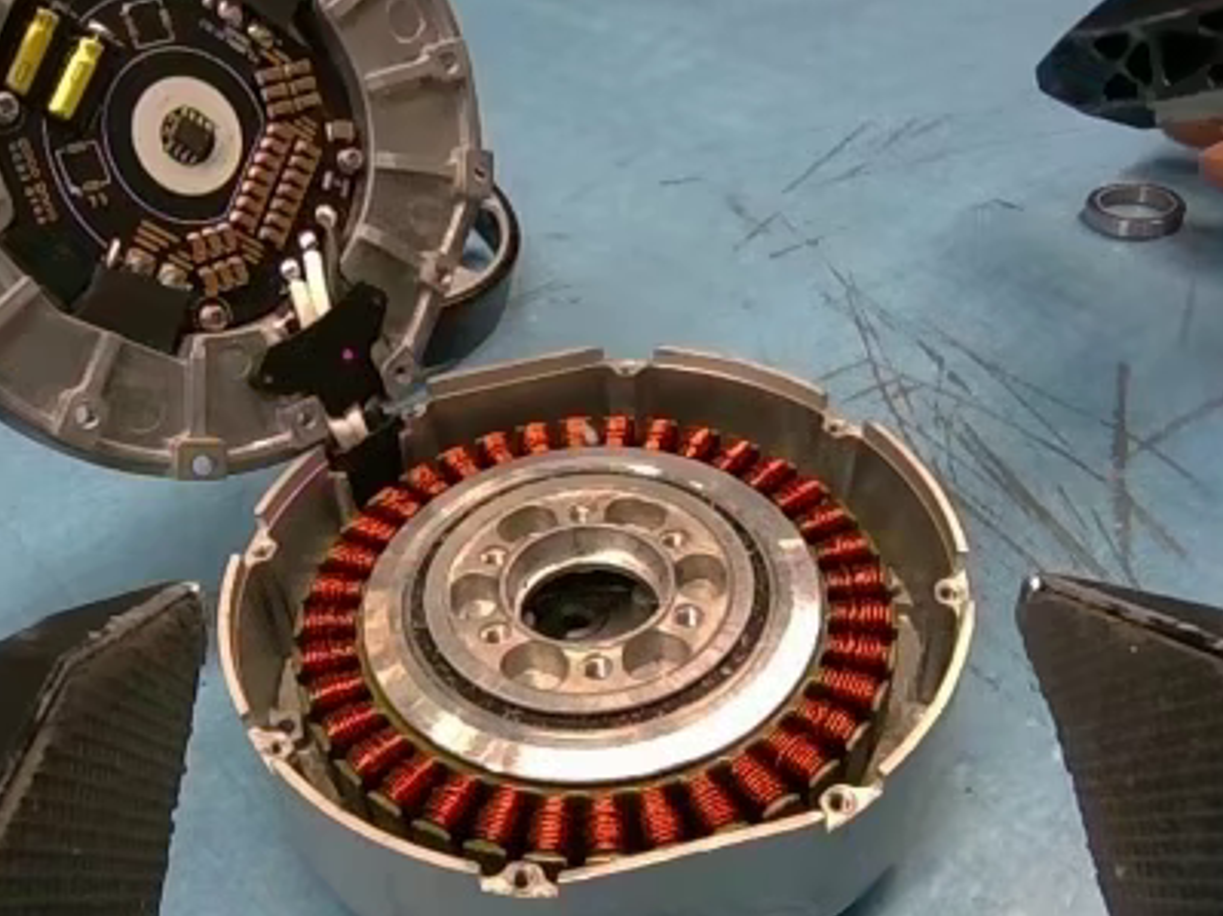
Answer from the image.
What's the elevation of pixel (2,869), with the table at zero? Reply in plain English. It's 3.3in up.
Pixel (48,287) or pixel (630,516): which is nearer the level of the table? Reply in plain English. It's pixel (630,516).
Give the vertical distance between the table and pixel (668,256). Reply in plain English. Its height is 0.0in.
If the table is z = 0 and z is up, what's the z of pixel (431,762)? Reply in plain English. Its height is 1.0in.
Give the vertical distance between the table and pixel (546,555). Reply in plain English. Its height is 1.0in.
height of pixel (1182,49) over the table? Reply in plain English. Its height is 1.7in.
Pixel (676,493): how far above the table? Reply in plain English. Its height is 1.1in.
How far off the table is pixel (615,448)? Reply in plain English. Its height is 1.1in.
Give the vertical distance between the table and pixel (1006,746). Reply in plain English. It's 0.0in up.
